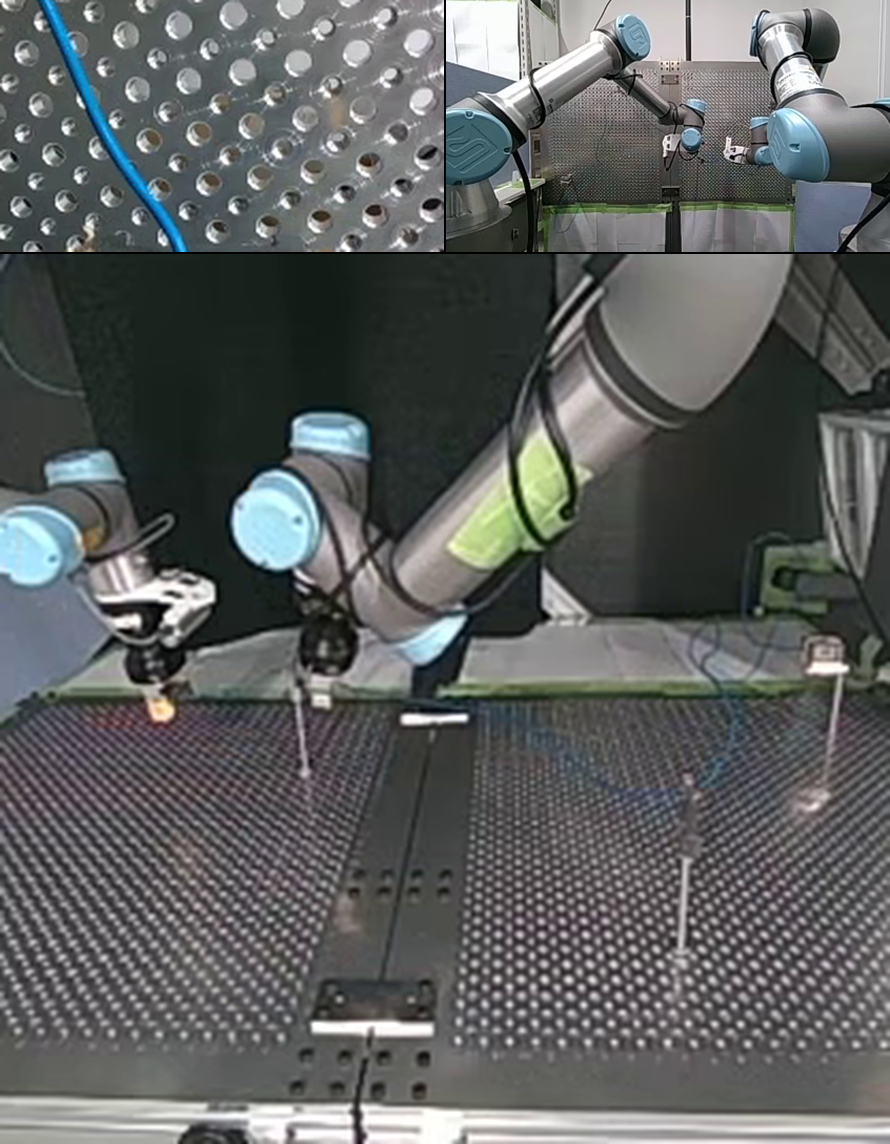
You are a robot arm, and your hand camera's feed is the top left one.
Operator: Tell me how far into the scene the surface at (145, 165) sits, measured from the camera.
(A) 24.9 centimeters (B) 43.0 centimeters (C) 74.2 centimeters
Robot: A
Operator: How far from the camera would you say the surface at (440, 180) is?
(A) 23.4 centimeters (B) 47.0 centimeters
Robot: A
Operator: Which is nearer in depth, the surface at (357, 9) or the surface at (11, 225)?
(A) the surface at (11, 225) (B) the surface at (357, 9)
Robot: B
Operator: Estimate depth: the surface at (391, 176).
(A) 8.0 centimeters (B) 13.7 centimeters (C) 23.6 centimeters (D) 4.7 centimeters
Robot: C
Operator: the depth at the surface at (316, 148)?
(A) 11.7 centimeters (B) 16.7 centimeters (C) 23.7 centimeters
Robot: C
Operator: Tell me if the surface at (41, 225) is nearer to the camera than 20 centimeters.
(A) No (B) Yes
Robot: A
